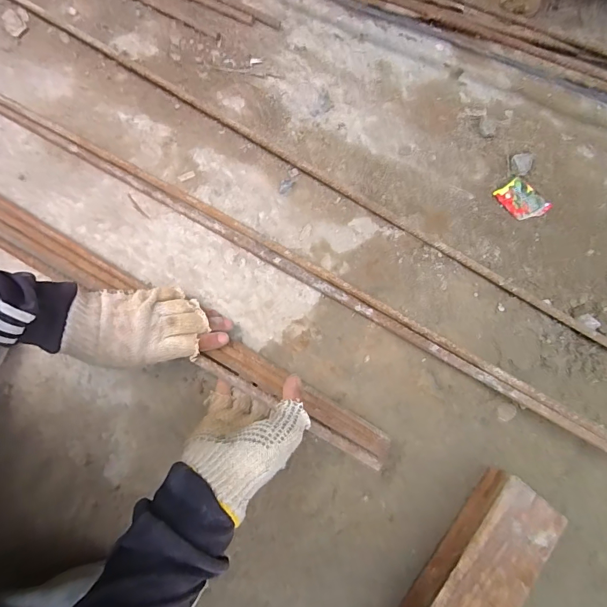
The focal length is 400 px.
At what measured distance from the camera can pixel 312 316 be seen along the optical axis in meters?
0.509

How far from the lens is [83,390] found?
496mm

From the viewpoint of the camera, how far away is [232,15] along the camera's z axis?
2.140ft

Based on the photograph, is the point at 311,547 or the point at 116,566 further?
the point at 311,547

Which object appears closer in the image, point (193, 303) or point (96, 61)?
point (193, 303)

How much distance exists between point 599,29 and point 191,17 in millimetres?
659

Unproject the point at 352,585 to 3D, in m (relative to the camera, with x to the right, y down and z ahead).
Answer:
(0.055, 0.314, 0.448)

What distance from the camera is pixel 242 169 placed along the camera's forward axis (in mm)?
568

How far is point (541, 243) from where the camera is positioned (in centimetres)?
55.4

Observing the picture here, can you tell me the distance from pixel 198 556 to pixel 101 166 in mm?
511

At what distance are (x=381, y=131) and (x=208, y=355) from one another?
0.409 m

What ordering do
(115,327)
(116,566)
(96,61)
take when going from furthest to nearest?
1. (96,61)
2. (115,327)
3. (116,566)

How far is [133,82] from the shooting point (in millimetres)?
620

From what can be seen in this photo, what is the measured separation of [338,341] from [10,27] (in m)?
0.739

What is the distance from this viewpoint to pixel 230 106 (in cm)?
59.8

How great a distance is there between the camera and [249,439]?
345 mm

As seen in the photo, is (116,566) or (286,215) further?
(286,215)

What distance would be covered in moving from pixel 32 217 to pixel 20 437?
28.2 cm

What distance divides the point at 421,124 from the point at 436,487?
499mm

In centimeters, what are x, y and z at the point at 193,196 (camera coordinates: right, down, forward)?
(-14.9, -14.4, 54.3)

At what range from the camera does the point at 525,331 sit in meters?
0.518

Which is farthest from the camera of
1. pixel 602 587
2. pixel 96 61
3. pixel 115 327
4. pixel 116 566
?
pixel 96 61

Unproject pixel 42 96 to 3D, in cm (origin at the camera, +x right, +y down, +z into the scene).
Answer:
(-40.3, -31.9, 61.9)
